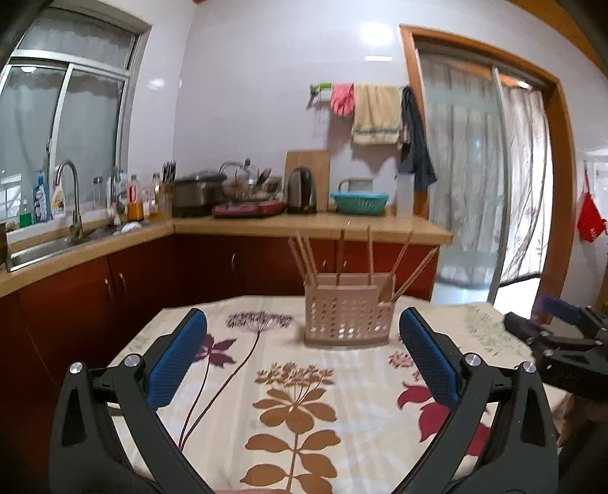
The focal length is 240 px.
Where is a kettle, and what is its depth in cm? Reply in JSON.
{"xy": [300, 184], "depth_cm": 105.9}
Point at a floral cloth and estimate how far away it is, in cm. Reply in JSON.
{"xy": [269, 410], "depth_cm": 29.3}
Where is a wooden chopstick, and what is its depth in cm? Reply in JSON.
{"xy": [399, 292], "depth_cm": 42.2}
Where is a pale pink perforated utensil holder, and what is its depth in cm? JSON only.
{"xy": [347, 314], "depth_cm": 43.1}
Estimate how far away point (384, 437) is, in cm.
23.1
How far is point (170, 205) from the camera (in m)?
1.099
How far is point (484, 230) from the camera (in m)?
1.317
